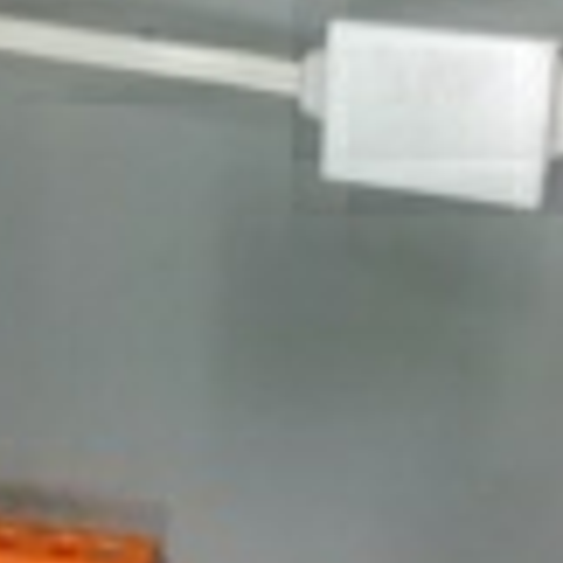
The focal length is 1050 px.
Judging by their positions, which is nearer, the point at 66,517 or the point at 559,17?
the point at 559,17

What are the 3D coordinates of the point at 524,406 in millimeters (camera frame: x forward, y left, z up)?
(237, -56, -29)

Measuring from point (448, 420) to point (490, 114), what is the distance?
79 millimetres

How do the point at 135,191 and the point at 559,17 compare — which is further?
the point at 135,191

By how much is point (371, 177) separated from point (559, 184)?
4.6 cm

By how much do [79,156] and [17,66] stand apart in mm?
22

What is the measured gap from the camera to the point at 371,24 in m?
0.203

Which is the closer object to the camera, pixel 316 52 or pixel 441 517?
pixel 316 52

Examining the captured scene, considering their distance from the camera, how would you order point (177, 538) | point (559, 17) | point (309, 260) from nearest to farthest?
point (559, 17)
point (309, 260)
point (177, 538)

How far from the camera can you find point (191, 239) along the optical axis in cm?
24.1

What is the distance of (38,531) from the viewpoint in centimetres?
26.9

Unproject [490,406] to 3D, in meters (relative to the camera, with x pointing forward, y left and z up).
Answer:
(0.239, -0.048, -0.029)

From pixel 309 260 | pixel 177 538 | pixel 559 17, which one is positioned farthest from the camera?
pixel 177 538

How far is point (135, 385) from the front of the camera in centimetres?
25.4

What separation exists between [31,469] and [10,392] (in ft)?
0.068

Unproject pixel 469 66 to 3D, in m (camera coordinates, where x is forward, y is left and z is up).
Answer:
(0.195, -0.035, 0.040)

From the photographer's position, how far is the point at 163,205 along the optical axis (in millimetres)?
240

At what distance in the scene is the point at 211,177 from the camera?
0.236 meters

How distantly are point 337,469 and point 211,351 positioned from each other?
0.136ft

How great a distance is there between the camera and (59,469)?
10.44 inches

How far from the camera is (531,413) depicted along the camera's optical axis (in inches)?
9.35

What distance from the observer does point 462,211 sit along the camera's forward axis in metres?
0.228
